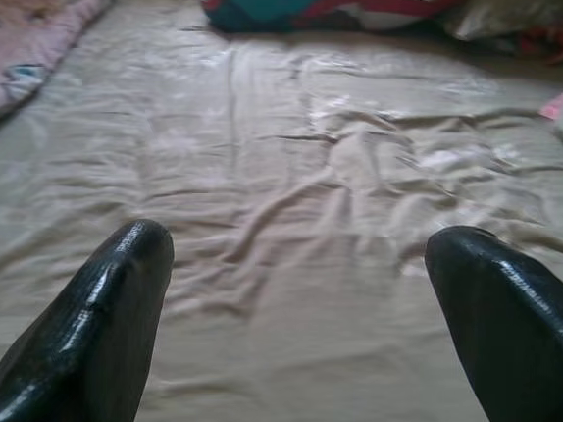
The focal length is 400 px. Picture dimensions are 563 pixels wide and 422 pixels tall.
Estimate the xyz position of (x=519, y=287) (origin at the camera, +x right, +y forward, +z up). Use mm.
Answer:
(41, 68, -13)

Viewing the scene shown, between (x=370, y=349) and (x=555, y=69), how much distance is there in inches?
37.01

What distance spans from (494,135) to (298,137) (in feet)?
1.154

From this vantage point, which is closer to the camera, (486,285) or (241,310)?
(486,285)

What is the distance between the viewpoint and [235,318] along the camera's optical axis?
36.5 centimetres

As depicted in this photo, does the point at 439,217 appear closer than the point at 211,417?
No

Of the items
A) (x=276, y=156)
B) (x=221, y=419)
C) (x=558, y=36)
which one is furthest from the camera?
(x=558, y=36)

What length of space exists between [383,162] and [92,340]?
574mm

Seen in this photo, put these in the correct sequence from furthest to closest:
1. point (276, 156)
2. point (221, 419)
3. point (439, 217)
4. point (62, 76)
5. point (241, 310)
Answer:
1. point (62, 76)
2. point (276, 156)
3. point (439, 217)
4. point (241, 310)
5. point (221, 419)

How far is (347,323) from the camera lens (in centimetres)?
37.1

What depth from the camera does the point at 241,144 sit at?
0.600m

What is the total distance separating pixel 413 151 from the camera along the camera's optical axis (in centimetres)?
62.9

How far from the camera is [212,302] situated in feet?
1.233

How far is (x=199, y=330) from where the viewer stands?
1.155ft

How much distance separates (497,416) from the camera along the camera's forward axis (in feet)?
0.246

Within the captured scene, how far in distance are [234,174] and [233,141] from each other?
0.086m

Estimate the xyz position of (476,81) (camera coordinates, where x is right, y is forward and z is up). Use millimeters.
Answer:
(418, 856, 278)

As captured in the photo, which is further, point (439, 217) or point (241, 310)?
point (439, 217)

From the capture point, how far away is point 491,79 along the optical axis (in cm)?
87.0

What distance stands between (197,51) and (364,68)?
367mm

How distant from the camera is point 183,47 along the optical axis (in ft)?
2.889

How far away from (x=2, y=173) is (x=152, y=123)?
0.223m

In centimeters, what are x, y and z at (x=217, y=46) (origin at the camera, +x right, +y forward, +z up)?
(-14.9, 89.9, 37.6)
